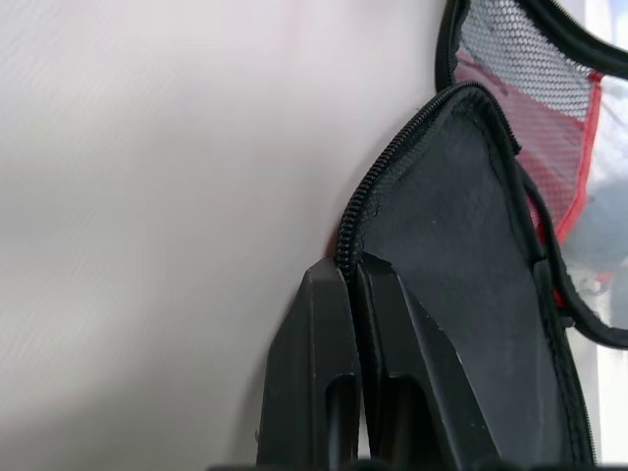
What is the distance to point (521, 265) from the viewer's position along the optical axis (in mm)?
160

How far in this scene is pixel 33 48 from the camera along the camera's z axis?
0.07 metres

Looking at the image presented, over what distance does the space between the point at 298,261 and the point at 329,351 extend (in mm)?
40

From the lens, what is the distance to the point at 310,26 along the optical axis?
110 millimetres

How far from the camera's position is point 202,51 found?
0.294ft

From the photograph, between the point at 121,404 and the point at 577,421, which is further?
the point at 577,421

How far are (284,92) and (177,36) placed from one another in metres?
0.03

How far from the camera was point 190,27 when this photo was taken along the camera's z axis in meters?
0.09

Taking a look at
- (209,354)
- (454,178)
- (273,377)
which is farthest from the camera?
(454,178)

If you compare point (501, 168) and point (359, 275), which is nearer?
point (359, 275)

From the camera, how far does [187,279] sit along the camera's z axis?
3.31 inches

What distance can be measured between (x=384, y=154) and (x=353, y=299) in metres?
0.04

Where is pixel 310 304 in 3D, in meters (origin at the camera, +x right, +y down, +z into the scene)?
(0.000, 0.013, 0.072)

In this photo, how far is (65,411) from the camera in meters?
0.07

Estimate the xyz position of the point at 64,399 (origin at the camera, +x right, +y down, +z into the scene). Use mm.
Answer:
(-45, 30, 71)

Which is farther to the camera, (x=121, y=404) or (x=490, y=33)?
(x=490, y=33)

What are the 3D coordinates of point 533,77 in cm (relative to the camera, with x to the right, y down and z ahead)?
(9.8, -6.9, 16.7)

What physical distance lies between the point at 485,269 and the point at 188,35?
0.398ft

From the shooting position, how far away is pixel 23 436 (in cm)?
6.7

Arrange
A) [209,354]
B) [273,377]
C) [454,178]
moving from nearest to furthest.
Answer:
[273,377], [209,354], [454,178]

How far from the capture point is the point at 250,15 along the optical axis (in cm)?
9.8

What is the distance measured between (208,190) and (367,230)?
39mm

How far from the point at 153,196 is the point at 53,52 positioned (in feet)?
0.10
